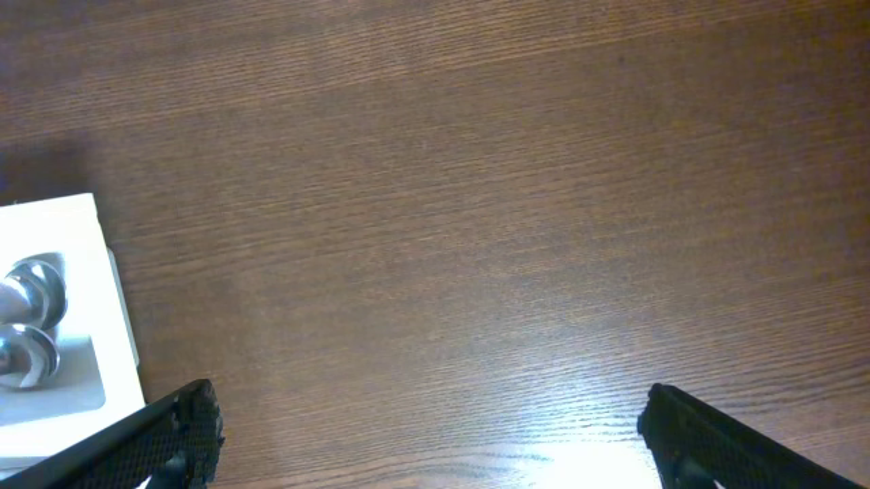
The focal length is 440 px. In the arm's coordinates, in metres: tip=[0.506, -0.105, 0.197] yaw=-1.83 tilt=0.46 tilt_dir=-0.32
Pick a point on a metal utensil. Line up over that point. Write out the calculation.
Metal utensil: at (29, 348)
Going straight down, the gripper lands at: (423, 303)
Error right in the image ≈ -0.224 m
Error up in the image ≈ -0.022 m
Image right, in the arm's axes = (cos(yaw), sin(yaw)) = (cos(-1.83), sin(-1.83)) = (-0.256, -0.967)
Image up, in the arm's axes = (-sin(yaw), cos(yaw)) = (0.967, -0.256)
Move = error right × image right + error up × image up = -0.224 × (-0.256, -0.967) + (-0.022) × (0.967, -0.256) = (0.036, 0.222) m
Target = tip + move = (0.506, -0.105) + (0.036, 0.222) = (0.542, 0.117) m
Length of the move = √(0.036² + 0.222²) = 0.225 m
Already lined up (within 0.02 m)? 0.225 ≥ 0.02, so no
